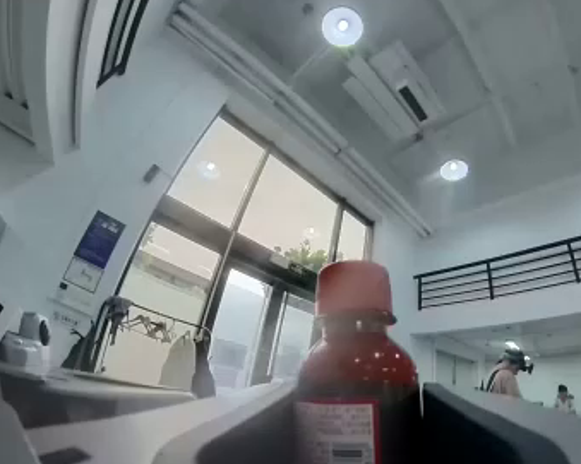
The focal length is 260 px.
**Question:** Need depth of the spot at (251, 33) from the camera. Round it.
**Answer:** Roughly 3.81 m.

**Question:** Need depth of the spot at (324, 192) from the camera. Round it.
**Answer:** Roughly 4.57 m.

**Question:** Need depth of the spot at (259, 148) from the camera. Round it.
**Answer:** Roughly 4.01 m.

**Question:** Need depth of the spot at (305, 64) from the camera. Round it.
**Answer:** Roughly 3.41 m.

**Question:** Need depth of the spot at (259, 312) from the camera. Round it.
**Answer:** Roughly 3.22 m.

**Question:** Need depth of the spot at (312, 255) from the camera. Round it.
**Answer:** Roughly 4.00 m.

